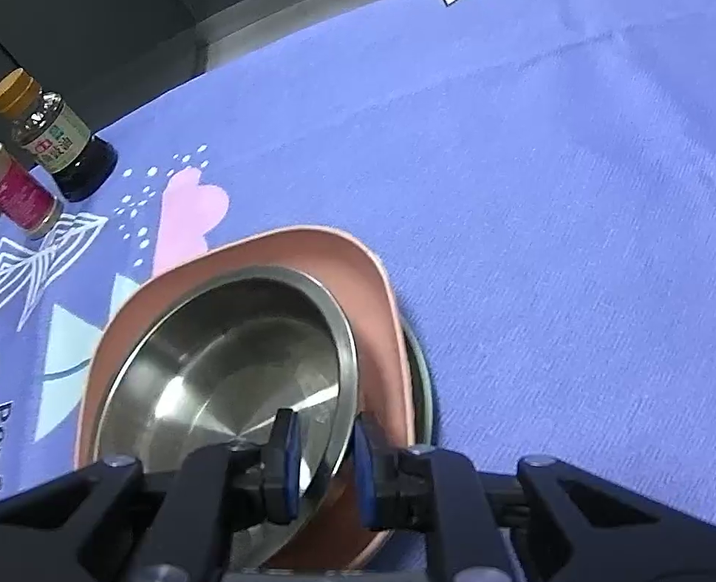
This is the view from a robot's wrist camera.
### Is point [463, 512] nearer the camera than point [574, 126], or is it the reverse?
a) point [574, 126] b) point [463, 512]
b)

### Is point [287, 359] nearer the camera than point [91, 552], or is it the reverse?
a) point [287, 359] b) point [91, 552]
b)

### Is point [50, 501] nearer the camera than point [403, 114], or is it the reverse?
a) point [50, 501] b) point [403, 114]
a)

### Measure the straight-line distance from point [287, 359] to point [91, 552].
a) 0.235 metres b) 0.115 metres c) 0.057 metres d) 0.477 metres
b)

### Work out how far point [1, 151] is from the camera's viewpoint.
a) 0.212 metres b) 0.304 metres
b)

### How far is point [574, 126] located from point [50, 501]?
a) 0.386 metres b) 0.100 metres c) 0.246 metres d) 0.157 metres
c)

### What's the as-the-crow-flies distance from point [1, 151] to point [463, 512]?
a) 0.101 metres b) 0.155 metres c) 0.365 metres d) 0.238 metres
c)

